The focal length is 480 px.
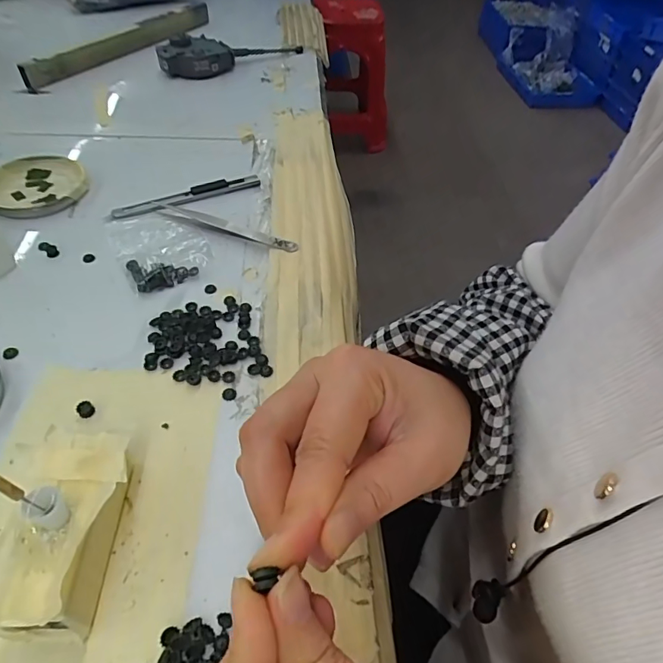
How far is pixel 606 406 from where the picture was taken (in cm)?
19.4

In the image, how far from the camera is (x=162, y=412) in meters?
0.276

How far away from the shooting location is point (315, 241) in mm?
377

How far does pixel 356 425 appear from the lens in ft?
0.568

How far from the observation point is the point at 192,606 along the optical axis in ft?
0.702

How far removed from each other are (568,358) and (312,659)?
0.165 meters

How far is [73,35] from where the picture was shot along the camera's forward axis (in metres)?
0.785

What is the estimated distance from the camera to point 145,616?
0.210 metres

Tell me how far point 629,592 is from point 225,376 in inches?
8.73

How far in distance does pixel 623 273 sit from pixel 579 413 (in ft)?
0.222

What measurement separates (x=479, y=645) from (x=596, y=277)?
0.218 meters

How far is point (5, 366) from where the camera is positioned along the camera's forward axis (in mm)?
290

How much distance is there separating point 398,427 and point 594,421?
82 millimetres

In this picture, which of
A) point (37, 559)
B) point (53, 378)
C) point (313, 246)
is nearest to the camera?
point (37, 559)

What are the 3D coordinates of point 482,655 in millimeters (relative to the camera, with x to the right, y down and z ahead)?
(87, 187, 274)

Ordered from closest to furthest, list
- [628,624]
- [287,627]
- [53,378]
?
[287,627] → [628,624] → [53,378]

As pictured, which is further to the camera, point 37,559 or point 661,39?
point 661,39

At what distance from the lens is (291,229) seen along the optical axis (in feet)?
1.258

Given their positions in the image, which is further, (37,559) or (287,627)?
(37,559)

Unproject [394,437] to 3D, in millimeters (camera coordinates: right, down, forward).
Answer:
(25, 42, 189)

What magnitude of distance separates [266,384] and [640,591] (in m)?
0.204

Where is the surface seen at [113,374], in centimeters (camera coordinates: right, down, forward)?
(-13.4, 2.6, 29.3)
